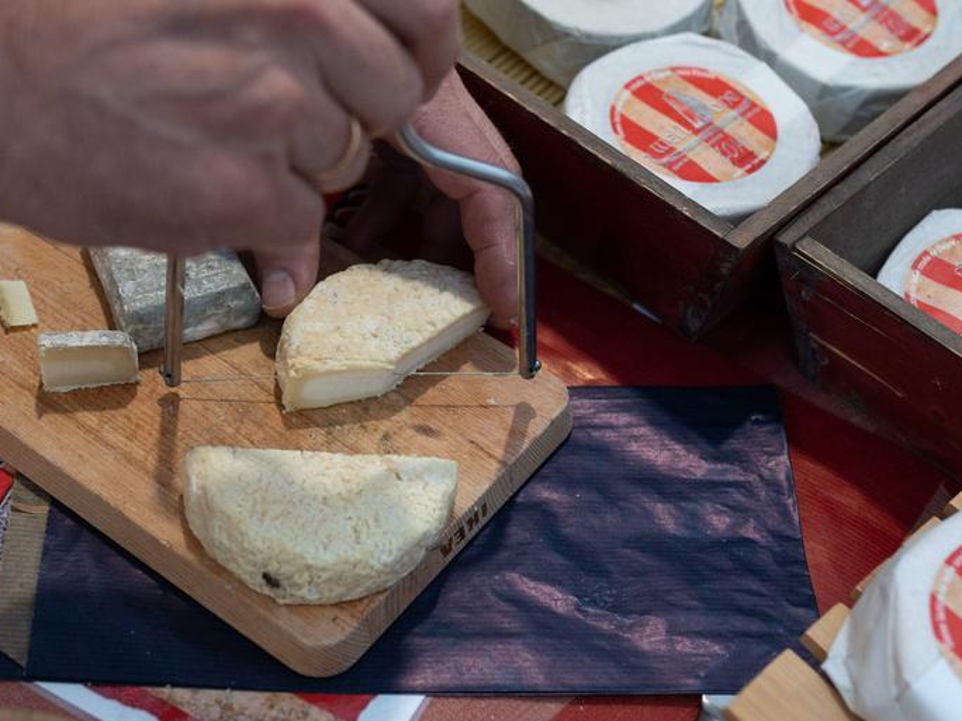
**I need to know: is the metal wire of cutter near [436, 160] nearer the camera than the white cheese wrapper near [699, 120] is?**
Yep.

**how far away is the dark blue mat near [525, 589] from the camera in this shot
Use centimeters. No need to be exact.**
64 centimeters from the camera.

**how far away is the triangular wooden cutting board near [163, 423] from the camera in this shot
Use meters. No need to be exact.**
Close to 0.65 meters.

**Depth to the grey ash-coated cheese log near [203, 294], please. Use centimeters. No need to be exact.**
I'd say 66 centimeters.

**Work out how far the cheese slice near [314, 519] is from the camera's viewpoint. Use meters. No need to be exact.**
Roughly 0.60 meters from the viewpoint.

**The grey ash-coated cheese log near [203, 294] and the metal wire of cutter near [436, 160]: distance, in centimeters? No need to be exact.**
Around 13 centimeters.

